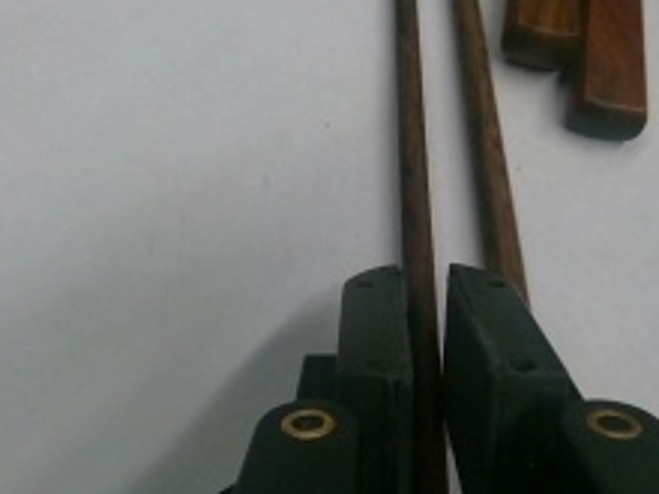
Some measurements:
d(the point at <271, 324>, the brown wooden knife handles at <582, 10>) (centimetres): 10
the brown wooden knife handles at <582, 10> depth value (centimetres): 15
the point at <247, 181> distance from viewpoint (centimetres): 13
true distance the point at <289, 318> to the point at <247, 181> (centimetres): 3
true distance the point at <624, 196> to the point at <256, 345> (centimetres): 8
